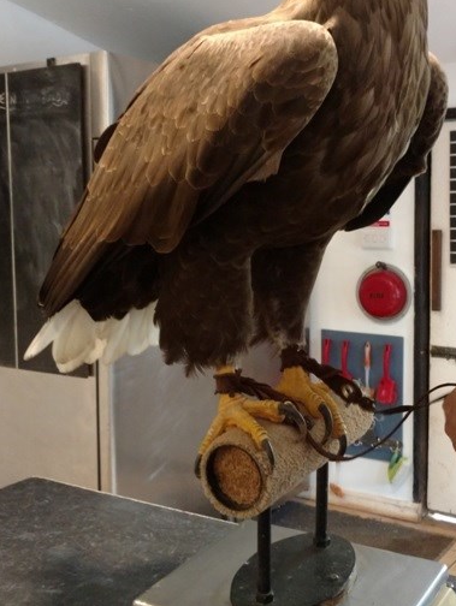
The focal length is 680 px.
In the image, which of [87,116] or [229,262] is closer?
[229,262]

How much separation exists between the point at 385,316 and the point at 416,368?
0.24m

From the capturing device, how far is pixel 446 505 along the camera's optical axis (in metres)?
2.70

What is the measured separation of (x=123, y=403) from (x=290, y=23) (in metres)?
1.56

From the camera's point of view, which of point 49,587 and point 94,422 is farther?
point 94,422

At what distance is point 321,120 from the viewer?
857mm

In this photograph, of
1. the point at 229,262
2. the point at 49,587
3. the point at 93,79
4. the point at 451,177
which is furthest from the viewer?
the point at 451,177

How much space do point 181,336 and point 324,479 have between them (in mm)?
310

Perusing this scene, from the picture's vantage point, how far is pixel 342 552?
103cm

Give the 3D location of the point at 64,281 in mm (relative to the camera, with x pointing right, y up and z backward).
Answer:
(-257, 34, -1095)

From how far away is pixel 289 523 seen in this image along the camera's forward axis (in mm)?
2707

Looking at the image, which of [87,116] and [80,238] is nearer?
[80,238]

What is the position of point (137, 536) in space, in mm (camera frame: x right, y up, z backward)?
(-181, -474, -1411)

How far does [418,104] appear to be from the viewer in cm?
90

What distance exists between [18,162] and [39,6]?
0.64 m

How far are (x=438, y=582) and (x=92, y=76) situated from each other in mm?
1684

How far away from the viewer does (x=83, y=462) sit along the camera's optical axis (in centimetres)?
220

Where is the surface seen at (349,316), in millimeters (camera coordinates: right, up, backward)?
(507, -57, -2801)

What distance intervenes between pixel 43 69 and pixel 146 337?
3.72 ft

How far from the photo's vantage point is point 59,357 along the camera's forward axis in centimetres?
135

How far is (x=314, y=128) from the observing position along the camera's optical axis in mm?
864

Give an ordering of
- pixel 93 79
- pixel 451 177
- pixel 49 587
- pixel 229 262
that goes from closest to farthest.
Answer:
pixel 229 262, pixel 49 587, pixel 93 79, pixel 451 177

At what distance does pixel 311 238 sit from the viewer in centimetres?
102
